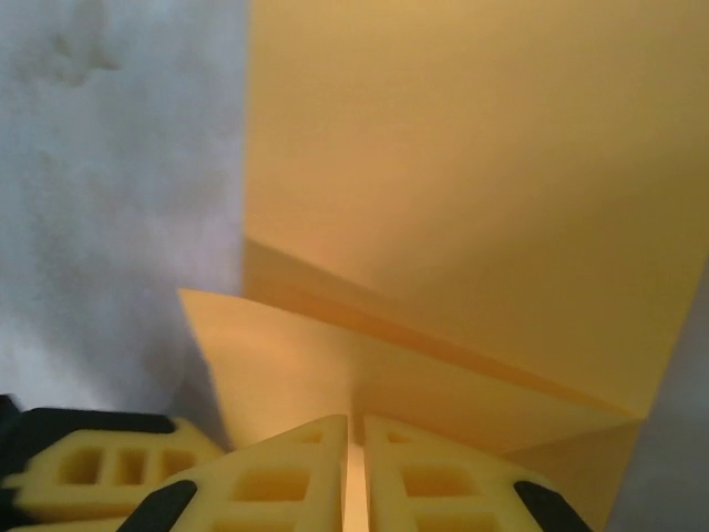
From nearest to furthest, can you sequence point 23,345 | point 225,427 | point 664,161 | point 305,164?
point 664,161 < point 305,164 < point 225,427 < point 23,345

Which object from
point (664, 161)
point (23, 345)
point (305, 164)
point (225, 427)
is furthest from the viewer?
point (23, 345)

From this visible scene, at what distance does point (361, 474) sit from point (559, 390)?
2.09 inches

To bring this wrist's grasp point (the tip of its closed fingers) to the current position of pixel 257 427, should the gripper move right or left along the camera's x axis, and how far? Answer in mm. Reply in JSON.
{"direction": "left", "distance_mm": 29}

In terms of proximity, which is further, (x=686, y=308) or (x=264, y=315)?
(x=264, y=315)

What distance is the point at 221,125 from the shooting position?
117mm

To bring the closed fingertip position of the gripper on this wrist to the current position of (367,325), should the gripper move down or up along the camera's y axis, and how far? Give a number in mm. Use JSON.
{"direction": "up", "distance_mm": 23}

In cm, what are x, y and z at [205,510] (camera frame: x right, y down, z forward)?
(-2.0, 3.1, 5.7)

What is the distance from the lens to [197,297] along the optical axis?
134mm

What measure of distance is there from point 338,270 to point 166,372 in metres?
0.088

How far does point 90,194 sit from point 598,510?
180mm

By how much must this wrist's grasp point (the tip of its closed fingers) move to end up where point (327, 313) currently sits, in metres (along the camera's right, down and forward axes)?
(-0.007, -0.025, 0.011)

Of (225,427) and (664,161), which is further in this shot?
(225,427)

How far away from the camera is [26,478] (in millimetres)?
103

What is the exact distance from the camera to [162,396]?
0.157m

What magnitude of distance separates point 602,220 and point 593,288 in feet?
0.038

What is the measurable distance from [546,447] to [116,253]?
150 millimetres

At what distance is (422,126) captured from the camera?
0.085m

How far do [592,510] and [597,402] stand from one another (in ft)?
0.069

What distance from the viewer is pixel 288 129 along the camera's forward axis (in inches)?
4.07

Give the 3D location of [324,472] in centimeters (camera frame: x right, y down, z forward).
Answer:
(-0.5, 3.1, 6.6)

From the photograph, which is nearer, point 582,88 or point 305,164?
point 582,88

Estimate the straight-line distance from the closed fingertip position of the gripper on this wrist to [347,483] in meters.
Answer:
0.023

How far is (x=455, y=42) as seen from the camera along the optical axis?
0.259ft

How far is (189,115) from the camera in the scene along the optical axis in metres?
0.123

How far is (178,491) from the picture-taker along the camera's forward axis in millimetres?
61

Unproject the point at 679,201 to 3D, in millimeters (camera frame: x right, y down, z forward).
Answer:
(49, -10, 65)
